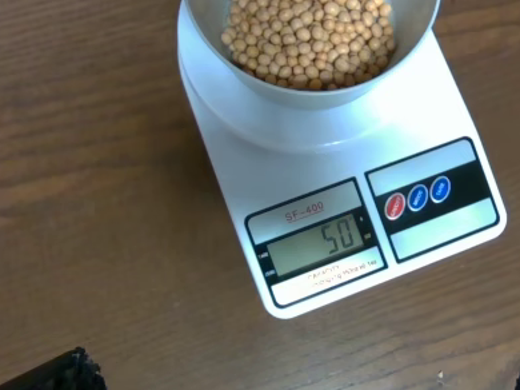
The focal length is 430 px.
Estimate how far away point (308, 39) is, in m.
0.225
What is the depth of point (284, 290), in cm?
24.4
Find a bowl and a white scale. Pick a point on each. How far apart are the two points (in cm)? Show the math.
Bowl: at (300, 98), depth ~ 19.8 cm
White scale: at (359, 188), depth ~ 25.3 cm
Difference in the image plane ~ 4.9 cm
Depth difference = 25.3 - 19.8 = 5.5 cm
Total distance = sqrt(difference in the image plane**2 + depth difference**2) = sqrt(4.9**2 + 5.5**2) = 7.4 cm
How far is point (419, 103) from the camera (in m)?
0.260
